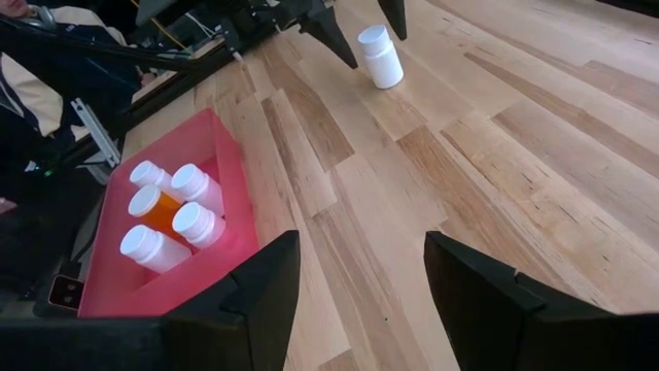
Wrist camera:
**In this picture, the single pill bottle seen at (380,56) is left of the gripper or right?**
right

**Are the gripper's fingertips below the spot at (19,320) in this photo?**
no

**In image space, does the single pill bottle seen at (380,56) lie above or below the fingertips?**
above

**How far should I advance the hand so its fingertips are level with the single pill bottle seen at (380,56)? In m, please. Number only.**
0.338

